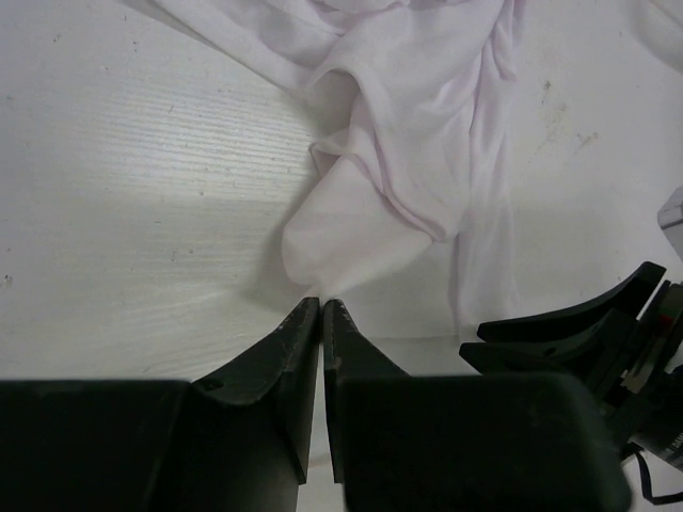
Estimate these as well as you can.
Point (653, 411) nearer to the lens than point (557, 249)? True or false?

true

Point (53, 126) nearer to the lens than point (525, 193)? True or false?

true

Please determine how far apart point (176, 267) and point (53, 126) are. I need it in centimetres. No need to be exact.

8

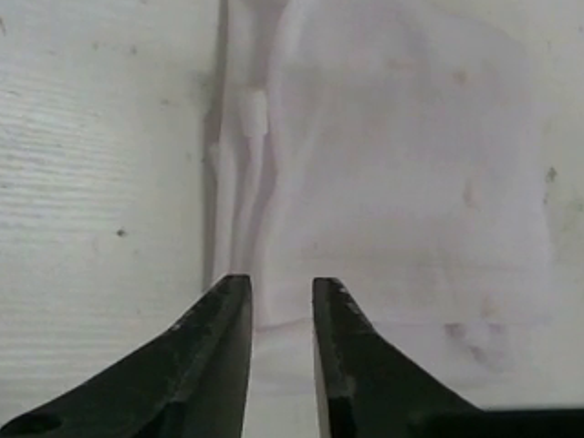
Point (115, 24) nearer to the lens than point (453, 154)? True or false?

true

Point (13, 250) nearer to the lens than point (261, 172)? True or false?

true

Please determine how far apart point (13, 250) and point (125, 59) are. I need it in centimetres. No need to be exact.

7

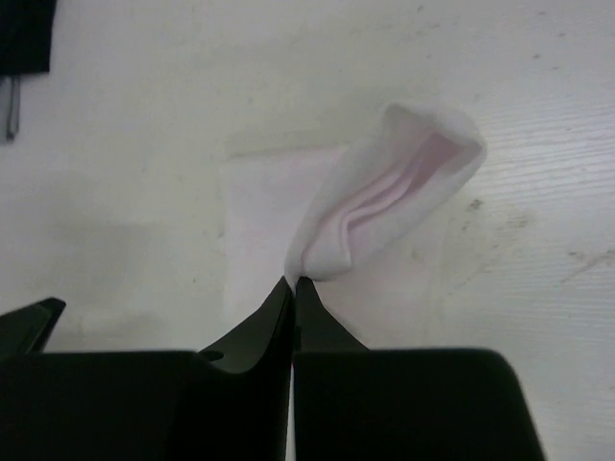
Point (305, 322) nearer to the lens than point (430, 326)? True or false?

true

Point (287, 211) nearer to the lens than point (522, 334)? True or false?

false

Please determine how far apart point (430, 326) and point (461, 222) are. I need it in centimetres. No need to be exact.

8

